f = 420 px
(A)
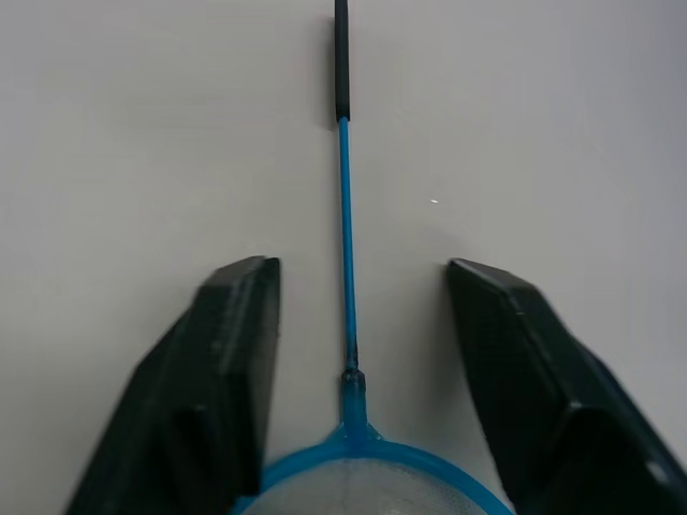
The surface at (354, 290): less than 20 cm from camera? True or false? True.
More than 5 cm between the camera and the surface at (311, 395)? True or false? True.
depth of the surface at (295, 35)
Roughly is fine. Roughly 11 cm.
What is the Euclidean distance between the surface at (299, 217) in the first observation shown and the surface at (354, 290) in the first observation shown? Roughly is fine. Roughly 2 cm.
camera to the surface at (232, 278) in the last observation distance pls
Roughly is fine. Roughly 7 cm.
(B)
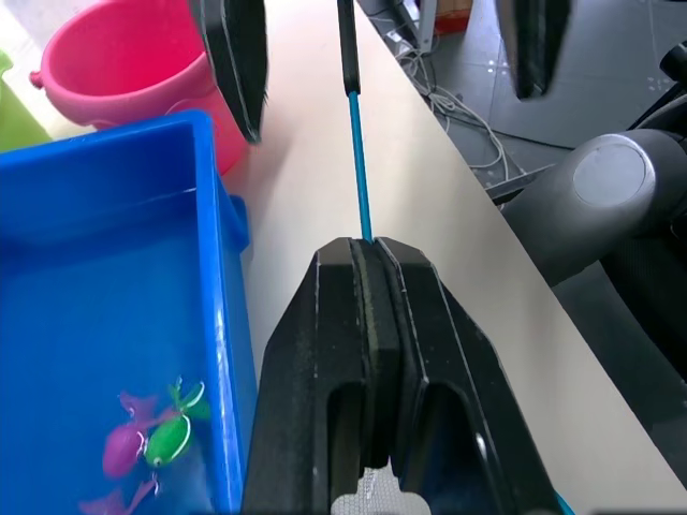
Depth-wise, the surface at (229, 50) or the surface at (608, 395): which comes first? The surface at (229, 50).
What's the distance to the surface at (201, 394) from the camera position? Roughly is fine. Roughly 21 cm.
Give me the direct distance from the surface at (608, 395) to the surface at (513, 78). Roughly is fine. Roughly 20 cm.
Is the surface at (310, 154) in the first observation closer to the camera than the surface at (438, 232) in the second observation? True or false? True.
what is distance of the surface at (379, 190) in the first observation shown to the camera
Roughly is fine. Roughly 11 cm.
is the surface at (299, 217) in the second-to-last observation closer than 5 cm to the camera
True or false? False.
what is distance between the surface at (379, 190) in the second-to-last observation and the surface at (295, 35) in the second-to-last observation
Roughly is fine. Roughly 5 cm.
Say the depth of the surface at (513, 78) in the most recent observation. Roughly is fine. Roughly 10 cm.
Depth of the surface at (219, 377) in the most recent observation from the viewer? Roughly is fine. Roughly 16 cm.
